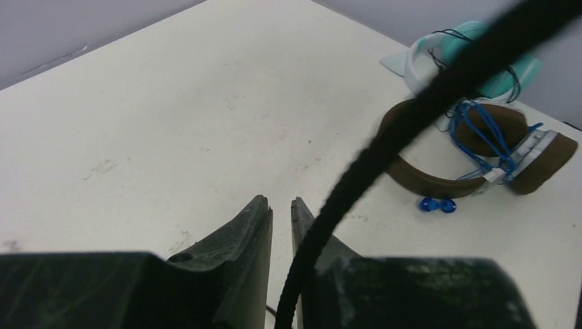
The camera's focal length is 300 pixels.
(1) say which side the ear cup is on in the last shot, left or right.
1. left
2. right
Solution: 2
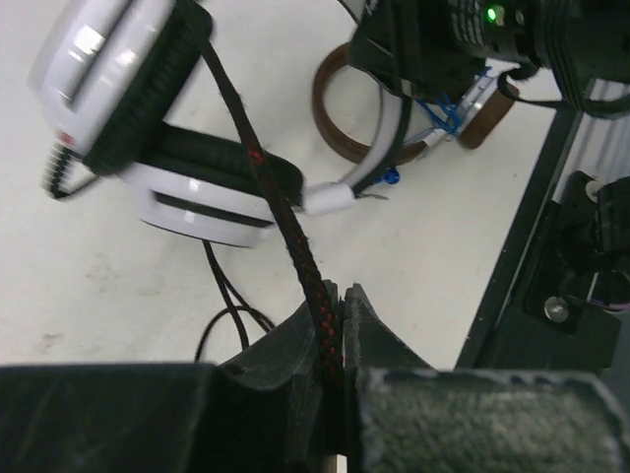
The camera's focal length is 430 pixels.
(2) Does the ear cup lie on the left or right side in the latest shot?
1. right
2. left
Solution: 2
